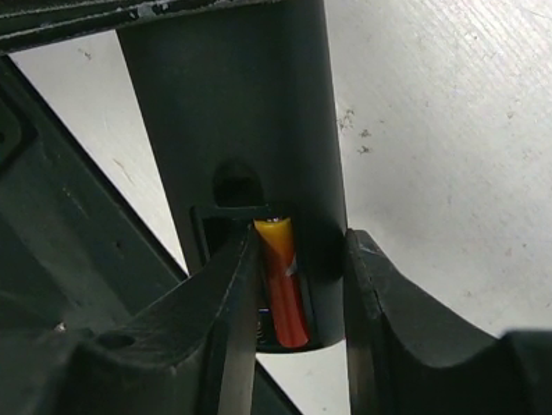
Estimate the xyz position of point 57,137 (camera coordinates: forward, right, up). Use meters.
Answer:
(0.300, -0.117, 0.038)

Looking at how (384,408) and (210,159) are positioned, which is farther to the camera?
(210,159)

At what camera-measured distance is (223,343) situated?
0.269ft

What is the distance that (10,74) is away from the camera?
302 millimetres

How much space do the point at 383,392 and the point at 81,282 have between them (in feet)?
0.878

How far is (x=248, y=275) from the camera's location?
4.57 inches

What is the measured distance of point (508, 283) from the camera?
0.800ft

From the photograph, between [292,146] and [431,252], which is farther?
[431,252]

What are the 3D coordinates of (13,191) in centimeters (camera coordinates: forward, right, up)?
(31.3, -14.6, 0.9)

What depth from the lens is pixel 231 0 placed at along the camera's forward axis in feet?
0.336

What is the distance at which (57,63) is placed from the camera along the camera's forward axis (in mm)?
291

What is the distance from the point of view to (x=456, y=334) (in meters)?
0.077

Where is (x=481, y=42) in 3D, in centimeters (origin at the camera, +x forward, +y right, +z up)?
(22.7, 8.9, 7.1)

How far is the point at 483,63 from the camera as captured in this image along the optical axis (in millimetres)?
228

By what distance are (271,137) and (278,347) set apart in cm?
6.2

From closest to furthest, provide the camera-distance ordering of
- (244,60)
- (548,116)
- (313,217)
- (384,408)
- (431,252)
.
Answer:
(384,408) → (244,60) → (313,217) → (548,116) → (431,252)

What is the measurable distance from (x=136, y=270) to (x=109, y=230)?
1.03 inches

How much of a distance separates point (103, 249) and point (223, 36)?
212 millimetres

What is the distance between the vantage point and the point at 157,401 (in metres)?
0.051

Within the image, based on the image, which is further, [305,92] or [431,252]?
[431,252]

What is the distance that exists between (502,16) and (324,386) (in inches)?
7.68

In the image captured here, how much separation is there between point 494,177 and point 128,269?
0.633 ft

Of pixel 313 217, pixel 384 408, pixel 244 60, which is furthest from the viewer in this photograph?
pixel 313 217
